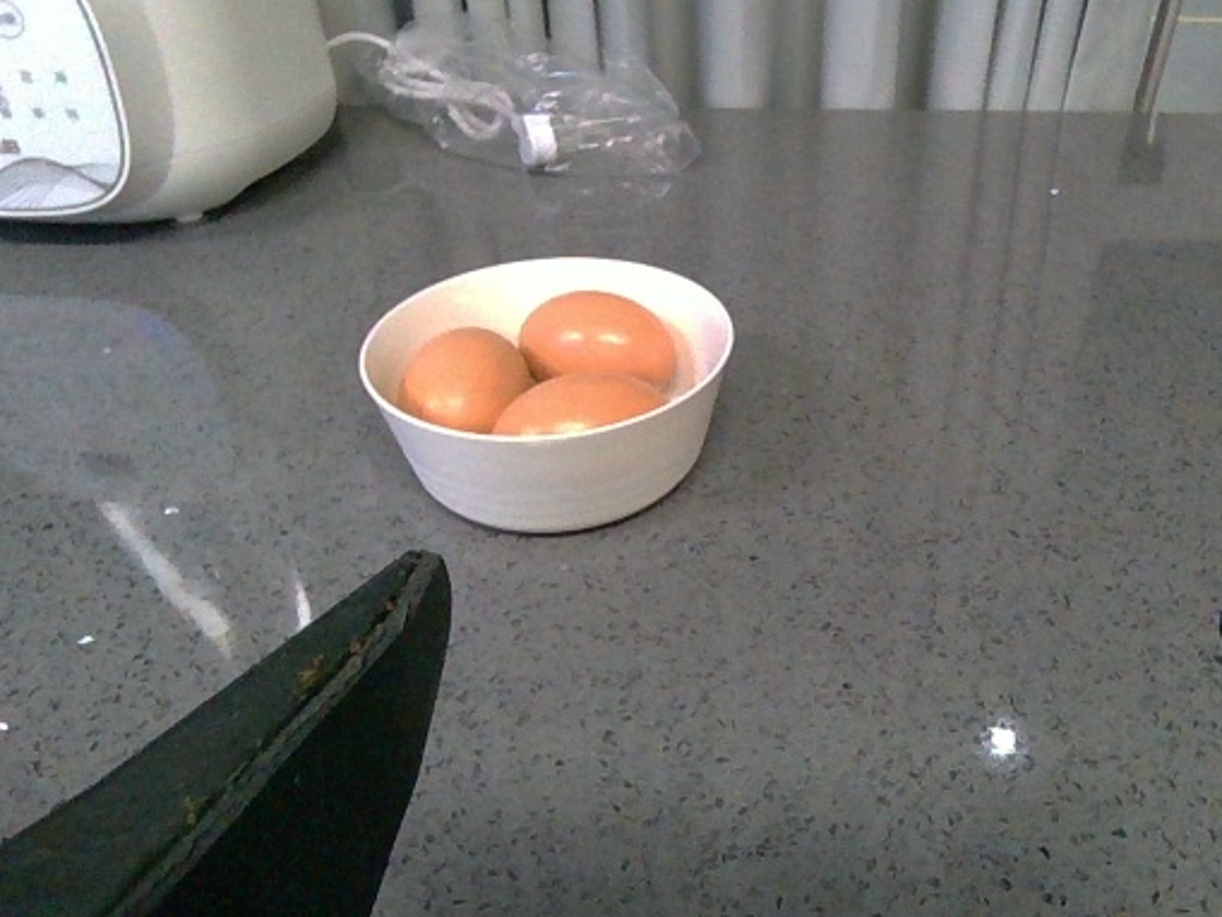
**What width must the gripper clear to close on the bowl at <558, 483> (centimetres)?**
10.4 cm.

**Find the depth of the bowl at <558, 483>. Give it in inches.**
10.7 in.

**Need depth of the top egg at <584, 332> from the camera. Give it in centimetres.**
32.8 cm.

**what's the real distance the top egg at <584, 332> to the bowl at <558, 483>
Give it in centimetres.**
7.2 cm.

